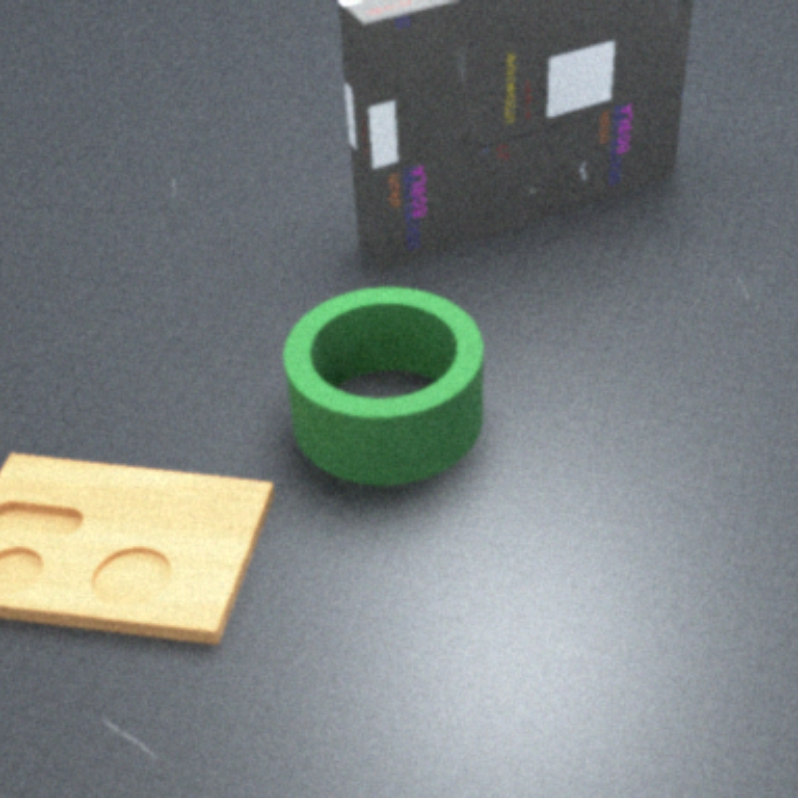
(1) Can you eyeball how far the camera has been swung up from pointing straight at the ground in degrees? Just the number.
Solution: 47
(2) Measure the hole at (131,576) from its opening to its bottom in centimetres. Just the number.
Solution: 0.5
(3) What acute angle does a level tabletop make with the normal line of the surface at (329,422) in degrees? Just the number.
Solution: 0
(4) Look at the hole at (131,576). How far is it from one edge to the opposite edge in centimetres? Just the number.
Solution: 3.6
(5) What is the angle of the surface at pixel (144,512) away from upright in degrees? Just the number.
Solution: 90
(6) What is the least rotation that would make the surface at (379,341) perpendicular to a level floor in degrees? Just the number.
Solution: 0
